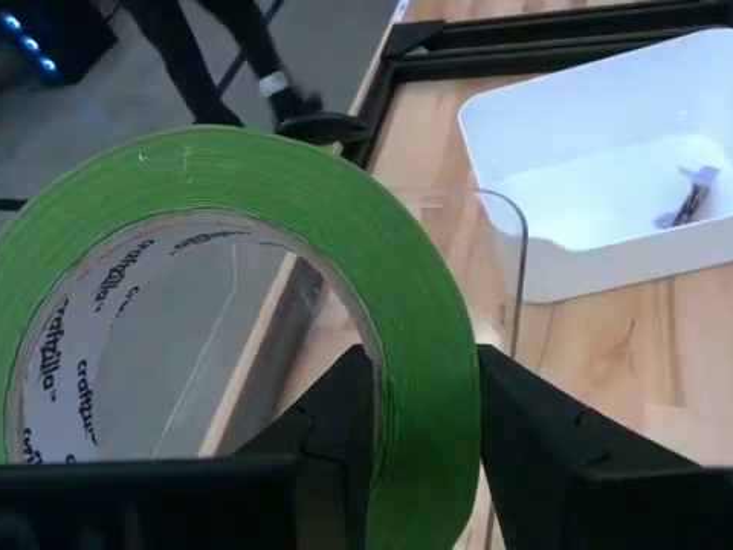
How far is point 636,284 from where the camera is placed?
0.315m

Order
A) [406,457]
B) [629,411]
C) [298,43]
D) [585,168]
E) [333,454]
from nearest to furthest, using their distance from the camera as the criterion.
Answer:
1. [333,454]
2. [406,457]
3. [629,411]
4. [585,168]
5. [298,43]

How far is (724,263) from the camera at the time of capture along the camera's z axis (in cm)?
30.6

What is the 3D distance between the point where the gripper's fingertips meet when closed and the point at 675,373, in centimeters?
23.8

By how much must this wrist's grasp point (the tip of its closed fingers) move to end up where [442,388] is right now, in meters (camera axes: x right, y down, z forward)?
(0.000, 0.001, -0.016)

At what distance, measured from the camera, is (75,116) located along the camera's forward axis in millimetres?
2555

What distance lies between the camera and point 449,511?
9.2 centimetres

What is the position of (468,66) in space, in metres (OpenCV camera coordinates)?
(0.101, -0.207, 0.489)

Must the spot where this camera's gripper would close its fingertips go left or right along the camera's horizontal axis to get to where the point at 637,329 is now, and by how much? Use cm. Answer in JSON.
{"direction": "right", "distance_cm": 15.4}

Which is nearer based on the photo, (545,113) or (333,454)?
(333,454)

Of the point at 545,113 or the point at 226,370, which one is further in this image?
the point at 226,370

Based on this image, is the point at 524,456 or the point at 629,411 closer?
the point at 524,456

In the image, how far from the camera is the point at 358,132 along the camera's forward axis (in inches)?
17.64

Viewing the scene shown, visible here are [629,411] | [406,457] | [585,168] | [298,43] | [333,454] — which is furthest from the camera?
[298,43]

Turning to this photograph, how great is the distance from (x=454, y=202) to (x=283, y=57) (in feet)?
7.317

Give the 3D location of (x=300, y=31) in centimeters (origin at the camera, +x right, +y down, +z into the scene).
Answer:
(-32.6, -120.2, 245.6)

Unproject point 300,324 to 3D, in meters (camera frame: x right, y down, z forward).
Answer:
(-0.049, 0.037, 0.367)

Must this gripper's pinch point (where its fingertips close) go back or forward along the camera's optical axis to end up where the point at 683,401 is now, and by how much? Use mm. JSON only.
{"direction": "forward", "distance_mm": 158}

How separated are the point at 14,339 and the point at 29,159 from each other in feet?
9.339

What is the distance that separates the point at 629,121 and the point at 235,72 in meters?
2.362

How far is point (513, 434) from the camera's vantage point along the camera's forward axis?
0.258 ft

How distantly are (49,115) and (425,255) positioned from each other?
3154 millimetres

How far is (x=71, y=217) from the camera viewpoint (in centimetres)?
9.9

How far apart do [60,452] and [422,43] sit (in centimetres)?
51.4

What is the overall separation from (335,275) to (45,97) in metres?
3.380

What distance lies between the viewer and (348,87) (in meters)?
2.048

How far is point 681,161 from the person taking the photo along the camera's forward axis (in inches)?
14.11
